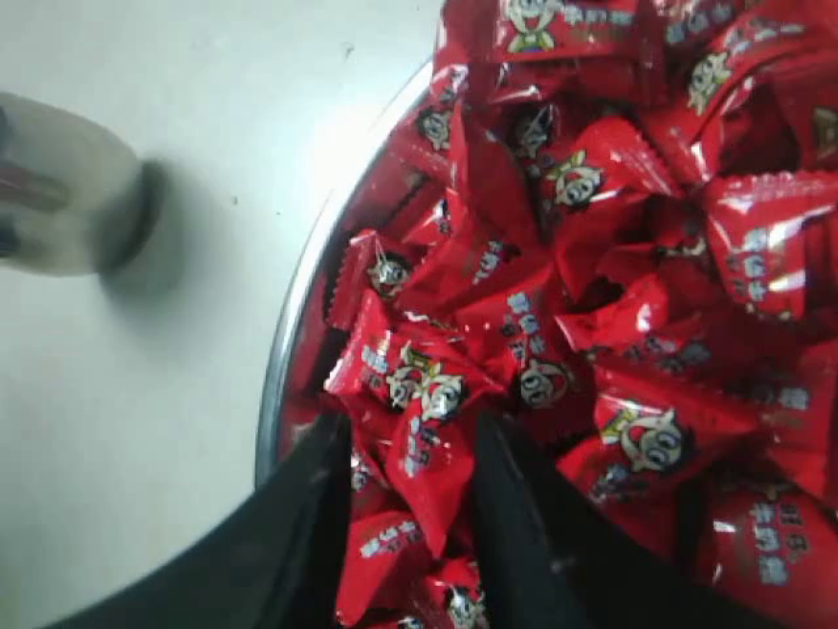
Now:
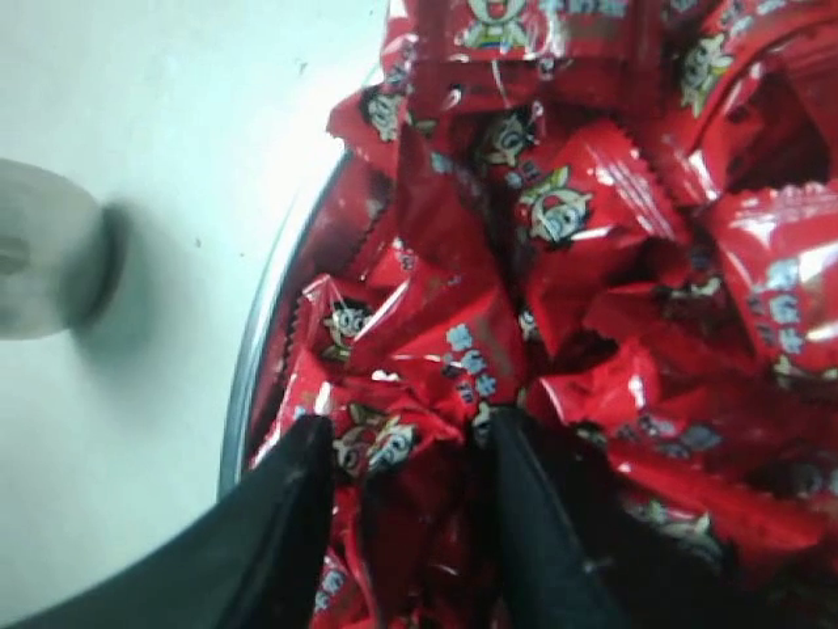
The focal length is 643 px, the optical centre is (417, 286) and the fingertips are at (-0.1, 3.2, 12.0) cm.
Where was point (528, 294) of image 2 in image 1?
[553, 249]
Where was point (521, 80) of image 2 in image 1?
[552, 77]
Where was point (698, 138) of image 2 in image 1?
[699, 132]
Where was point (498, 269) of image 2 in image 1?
[531, 226]
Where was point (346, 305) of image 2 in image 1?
[386, 258]
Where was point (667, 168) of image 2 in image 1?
[672, 154]
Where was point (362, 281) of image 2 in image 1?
[400, 239]
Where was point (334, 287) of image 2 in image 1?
[378, 242]
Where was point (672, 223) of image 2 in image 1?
[669, 184]
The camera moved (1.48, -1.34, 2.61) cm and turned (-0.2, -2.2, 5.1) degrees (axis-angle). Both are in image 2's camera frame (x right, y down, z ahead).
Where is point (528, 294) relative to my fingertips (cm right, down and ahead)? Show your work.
Same point in image 1: (553, 249)
Lens distortion: small
With the camera's turn undone = (553, 249) rotated by (0.2, 2.2, -5.1) degrees = (575, 233)
Disparity in y = 233 - 294 = -61 px
Pixels from centre = 233 - 286 = -53 px
Depth = (focal length * move down - pixels from centre * move ahead) / disparity = (643 * (-1.34) - (-53) * 2.61) / (-61) = (-861.62 - (-138.33)) / (-61) = -723.29 / (-61) = 11.9 cm
Right of the camera = (x - centre x) * depth / focal length = (528 - 417) * 11.9 / 643 = 2.1 cm
Down from the camera = (y - centre y) * depth / focal length = (294 - 286) * 11.9 / 643 = 0.1 cm
Offset = (right, down, depth) - fingertips = (2.1, 0.1, 11.9) - (-0.1, 3.2, 12.0) = (2.2, -3.1, -0.1) cm
Would the fingertips close on that exact spot? no
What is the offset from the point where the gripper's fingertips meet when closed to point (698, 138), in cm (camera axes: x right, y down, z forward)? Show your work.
Same point in image 1: (699, 132)
Lens distortion: small
With the camera's turn undone = (699, 132) rotated by (0.2, 2.2, -5.1) degrees = (714, 101)
Disparity in y = 101 - 138 = -37 px
Pixels from centre = 101 - 286 = -185 px
Depth = (focal length * move down - pixels from centre * move ahead) / disparity = (643 * (-1.34) - (-185) * 2.61) / (-37) = (-861.62 - (-482.85)) / (-37) = -378.77 / (-37) = 10.2 cm
Right of the camera = (x - centre x) * depth / focal length = (698 - 417) * 10.2 / 643 = 4.5 cm
Down from the camera = (y - centre y) * depth / focal length = (138 - 286) * 10.2 / 643 = -2.3 cm
Offset = (right, down, depth) - fingertips = (4.5, -2.3, 10.2) - (-0.1, 3.2, 12.0) = (4.6, -5.5, -1.8) cm
Would the fingertips close on that exact spot? no
